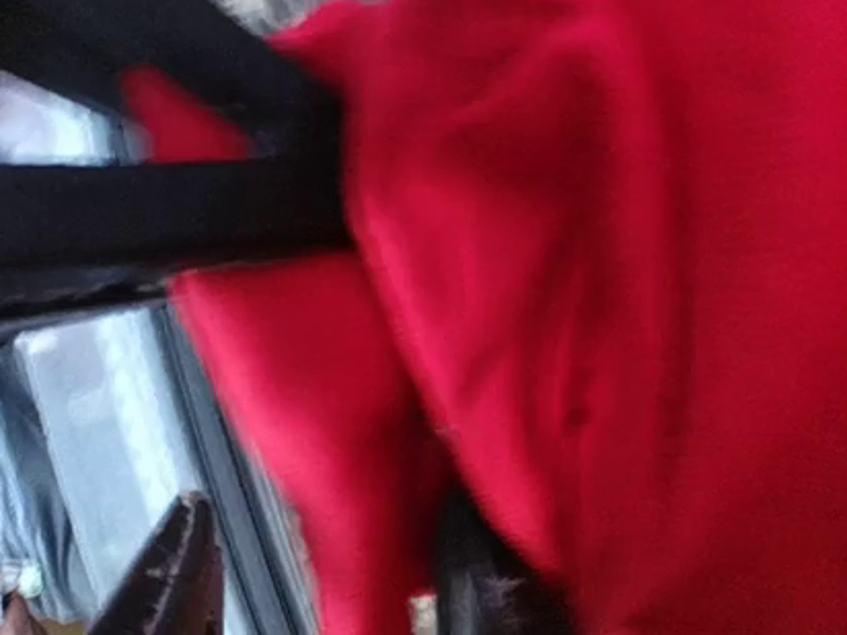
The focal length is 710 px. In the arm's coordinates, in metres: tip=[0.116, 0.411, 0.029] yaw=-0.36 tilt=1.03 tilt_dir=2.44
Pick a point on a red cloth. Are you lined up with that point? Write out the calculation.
Red cloth: pixel (677, 120)
Where the gripper would land, going straight down: (334, 526)
Offset right in the picture: about 0.028 m
Offset up in the picture: about 0.049 m
Picture right, in the arm's axes = (cos(yaw), sin(yaw)) = (cos(-0.36), sin(-0.36)) = (0.936, -0.352)
Picture up, in the arm's axes = (-sin(yaw), cos(yaw)) = (0.352, 0.936)
Move = offset right * picture right + offset up * picture up = 0.028 * (0.936, -0.352) + 0.049 * (0.352, 0.936) = (0.043, 0.036) m
Target = tip + move = (0.116, 0.411) + (0.043, 0.036) = (0.159, 0.447) m
Length of the move = sqrt(0.043^2 + 0.036^2) = 0.056 m
Lined up (within 0.02 m)? 0.056 >= 0.02, so no
